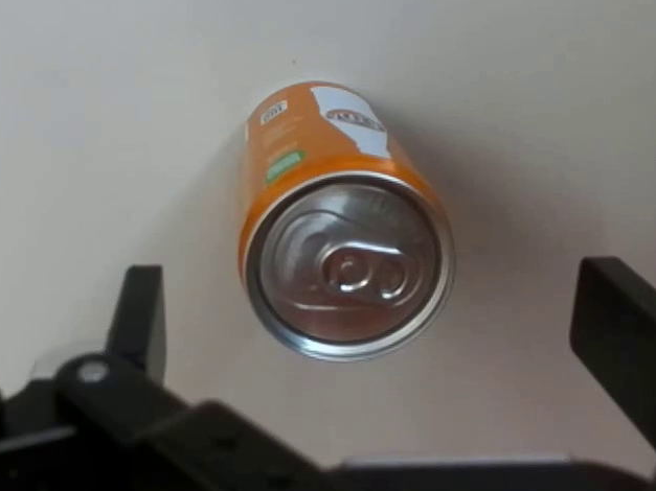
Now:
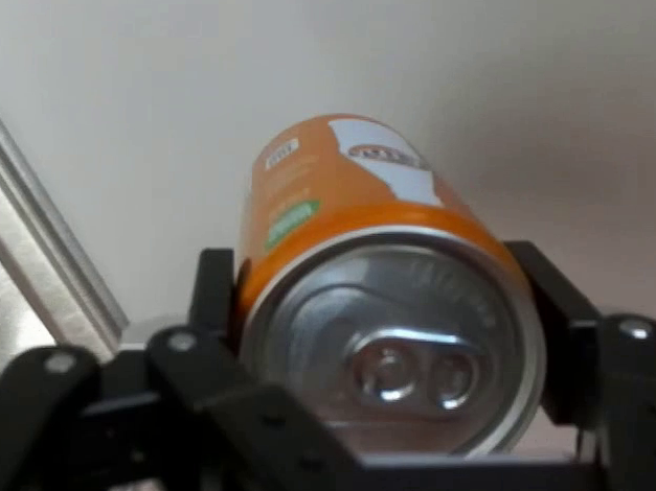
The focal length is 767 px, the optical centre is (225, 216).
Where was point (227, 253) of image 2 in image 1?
moved
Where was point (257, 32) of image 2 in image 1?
[161, 92]
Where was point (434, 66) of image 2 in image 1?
hidden
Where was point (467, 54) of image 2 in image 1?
hidden
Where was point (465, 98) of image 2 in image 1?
hidden
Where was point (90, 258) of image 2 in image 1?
out of view
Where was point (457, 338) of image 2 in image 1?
moved
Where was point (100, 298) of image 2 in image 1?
out of view
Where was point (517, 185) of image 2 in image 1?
hidden
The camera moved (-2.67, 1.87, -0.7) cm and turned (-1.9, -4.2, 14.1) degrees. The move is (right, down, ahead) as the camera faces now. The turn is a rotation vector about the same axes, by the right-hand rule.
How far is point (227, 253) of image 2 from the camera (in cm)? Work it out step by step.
In image 1: it moved, so can't triangulate
Depth by eye ~ 15.7 cm
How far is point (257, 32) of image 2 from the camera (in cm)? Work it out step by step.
In image 1: (161, 92)
Lens distortion: small
With the camera's turn undone = (161, 92) rotated by (1.9, 4.2, -14.1) degrees = (185, 79)
Parallax in x = 185 - 257 = -72 px
Pixels from centre = 185 - 225 = -40 px
Depth = (focal length * move right - pixels from centre * move ahead) / parallax = (767 * (-2.67) - (-40) * (-0.7)) / (-72) = (-2047.89 - 28) / (-72) = -2075.89 / (-72) = 28.8 cm
